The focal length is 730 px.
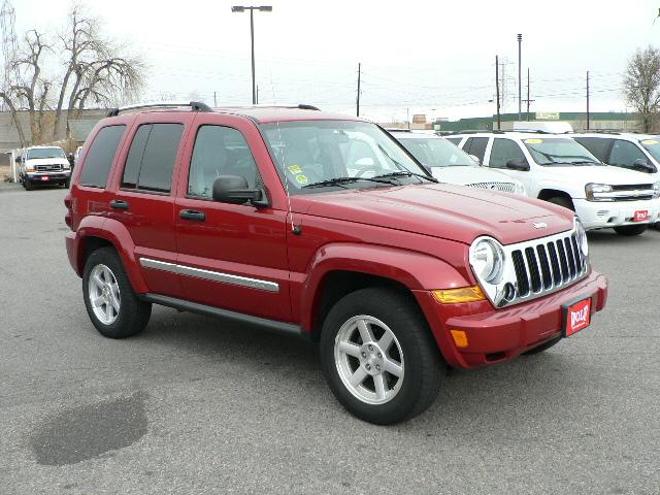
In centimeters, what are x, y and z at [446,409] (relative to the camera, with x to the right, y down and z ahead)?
(70, 97, 436)

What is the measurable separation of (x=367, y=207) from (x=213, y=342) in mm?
2306

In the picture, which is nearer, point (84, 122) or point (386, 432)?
point (386, 432)

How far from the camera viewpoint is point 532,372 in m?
4.98

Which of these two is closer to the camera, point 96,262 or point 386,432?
point 386,432

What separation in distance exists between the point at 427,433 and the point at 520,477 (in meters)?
0.67

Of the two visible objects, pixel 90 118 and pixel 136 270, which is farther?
pixel 90 118

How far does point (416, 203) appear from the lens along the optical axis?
4344mm

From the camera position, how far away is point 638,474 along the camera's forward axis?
347cm

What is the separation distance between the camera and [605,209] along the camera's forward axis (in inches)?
424

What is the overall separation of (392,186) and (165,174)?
169 centimetres

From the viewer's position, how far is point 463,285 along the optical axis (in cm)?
375

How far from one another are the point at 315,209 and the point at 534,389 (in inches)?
72.1

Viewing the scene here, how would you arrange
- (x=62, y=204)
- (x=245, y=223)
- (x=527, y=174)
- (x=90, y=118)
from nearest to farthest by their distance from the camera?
(x=245, y=223) → (x=527, y=174) → (x=62, y=204) → (x=90, y=118)

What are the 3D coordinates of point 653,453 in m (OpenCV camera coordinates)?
(1.64, 1.05, 3.70)

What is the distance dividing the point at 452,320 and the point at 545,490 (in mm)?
912

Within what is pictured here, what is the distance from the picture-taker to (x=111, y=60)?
5981cm

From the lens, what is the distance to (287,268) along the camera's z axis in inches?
177

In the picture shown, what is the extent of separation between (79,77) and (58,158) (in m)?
33.5

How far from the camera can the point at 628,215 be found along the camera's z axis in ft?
35.7

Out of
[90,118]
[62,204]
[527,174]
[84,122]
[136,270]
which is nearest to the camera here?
[136,270]

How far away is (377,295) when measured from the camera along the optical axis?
4020 mm

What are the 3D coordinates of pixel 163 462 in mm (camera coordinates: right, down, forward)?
(-852, 1100, 3721)
